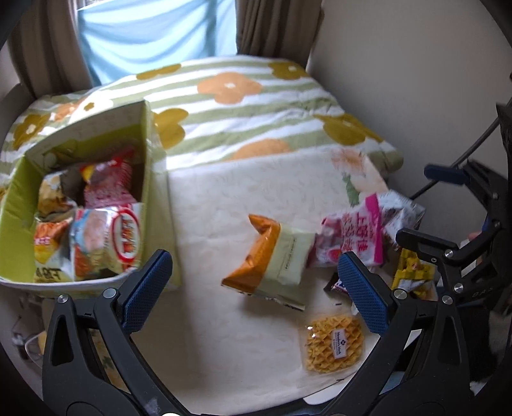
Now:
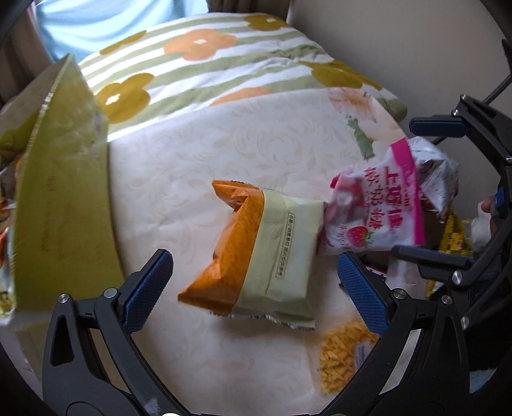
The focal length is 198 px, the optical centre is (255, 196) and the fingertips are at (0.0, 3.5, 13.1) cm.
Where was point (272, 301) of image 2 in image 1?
[279, 284]
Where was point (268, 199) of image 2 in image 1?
[283, 228]
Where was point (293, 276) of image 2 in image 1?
[293, 270]
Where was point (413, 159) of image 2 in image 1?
[379, 208]
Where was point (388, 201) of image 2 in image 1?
[357, 234]
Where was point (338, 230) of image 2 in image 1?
[323, 251]
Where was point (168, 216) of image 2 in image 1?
[214, 233]
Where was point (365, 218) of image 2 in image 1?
[341, 244]
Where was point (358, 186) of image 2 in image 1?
[338, 224]
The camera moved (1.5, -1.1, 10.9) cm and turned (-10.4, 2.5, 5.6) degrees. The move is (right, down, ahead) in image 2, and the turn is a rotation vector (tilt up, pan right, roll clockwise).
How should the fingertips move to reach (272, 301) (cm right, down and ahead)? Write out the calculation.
Match in image 1: (279, 284)
Lens distortion: significant, but it mostly cancels in the depth
Without the rotation = (279, 284) rotated by (10.4, -2.5, -5.6) degrees = (275, 241)
Disparity in y = 241 − 301 = -60 px
Pixels from centre = 241 − 196 = 45 px
Depth = (focal length × move down − pixels from centre × move ahead) / disparity = (198 × (-1.1) − 45 × 10.9) / (-60) = (-217.8 − 490.5) / (-60) = -708.3 / (-60) = 11.8 cm
Right of the camera ≈ 1.1 cm
Down from the camera ≈ 7.0 cm
Offset = (right, down, depth) − fingertips = (1.1, 7.0, 11.8) − (0.0, 3.5, 13.1) = (1.1, 3.5, -1.3) cm
Between the fingers? no
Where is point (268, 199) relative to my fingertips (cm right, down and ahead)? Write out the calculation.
Match in image 1: (283, 228)
Lens distortion: too large to triangulate
Depth ≈ 14.8 cm
Right of the camera = (x − centre x) × depth / focal length = (268 − 255) × 14.8 / 198 = 1.0 cm
Down from the camera = (y − centre y) × depth / focal length = (199 − 196) × 14.8 / 198 = 0.2 cm
Offset = (right, down, depth) − fingertips = (1.0, 0.2, 14.8) − (0.0, 3.5, 13.1) = (1.0, -3.3, 1.7) cm
Between the fingers? no
